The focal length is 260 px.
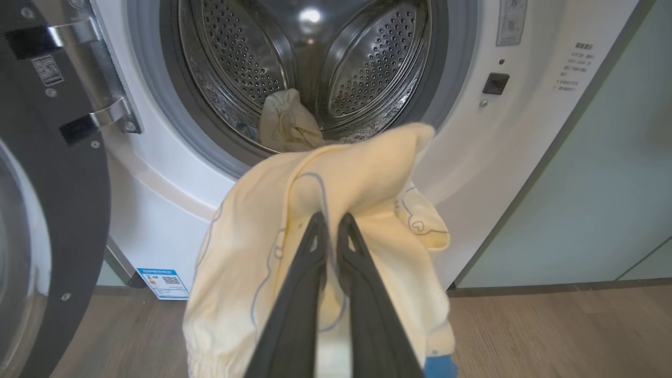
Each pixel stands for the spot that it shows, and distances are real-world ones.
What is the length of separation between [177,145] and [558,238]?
2.011 ft

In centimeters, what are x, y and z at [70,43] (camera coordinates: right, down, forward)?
(-22.4, -12.0, 20.2)

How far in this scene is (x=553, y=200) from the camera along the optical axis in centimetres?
36.9

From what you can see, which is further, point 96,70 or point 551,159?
point 551,159

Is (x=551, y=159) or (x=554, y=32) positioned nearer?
(x=554, y=32)

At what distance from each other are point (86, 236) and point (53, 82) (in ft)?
0.49

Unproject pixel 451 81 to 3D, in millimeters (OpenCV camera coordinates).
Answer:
(122, -107, 265)

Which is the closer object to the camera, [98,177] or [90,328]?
[98,177]

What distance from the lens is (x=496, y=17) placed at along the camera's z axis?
228 mm

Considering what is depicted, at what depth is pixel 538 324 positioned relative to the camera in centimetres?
56.8

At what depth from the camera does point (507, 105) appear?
0.922ft

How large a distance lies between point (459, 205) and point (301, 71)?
1.413 ft

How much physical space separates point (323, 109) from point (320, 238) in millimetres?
558

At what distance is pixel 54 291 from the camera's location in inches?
8.97

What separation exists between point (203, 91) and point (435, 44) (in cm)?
28.4

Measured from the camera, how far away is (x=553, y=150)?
1.016 ft

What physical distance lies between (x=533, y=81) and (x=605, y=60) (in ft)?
0.24

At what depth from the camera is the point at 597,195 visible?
36.8 cm

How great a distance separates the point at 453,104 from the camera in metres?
0.29

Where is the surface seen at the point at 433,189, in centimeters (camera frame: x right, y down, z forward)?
(13.8, 0.8, 35.8)

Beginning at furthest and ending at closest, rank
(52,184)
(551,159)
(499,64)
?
(551,159) → (499,64) → (52,184)

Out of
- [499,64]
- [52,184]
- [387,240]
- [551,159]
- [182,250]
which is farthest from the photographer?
[182,250]

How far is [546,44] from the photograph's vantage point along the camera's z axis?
0.23 metres
